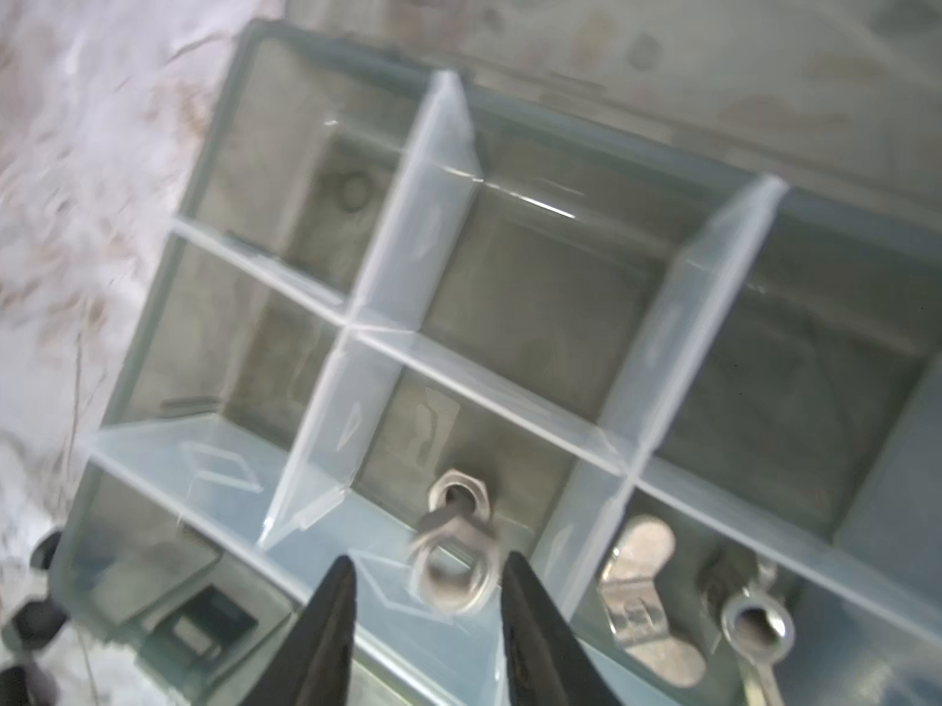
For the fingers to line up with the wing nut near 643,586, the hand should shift 63mm to the right.
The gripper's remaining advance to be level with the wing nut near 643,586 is 15mm.
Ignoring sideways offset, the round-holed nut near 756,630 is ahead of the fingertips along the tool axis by 5mm.
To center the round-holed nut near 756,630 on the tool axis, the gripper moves 92mm to the right and 28mm down.
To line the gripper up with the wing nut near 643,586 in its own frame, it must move 24mm down.
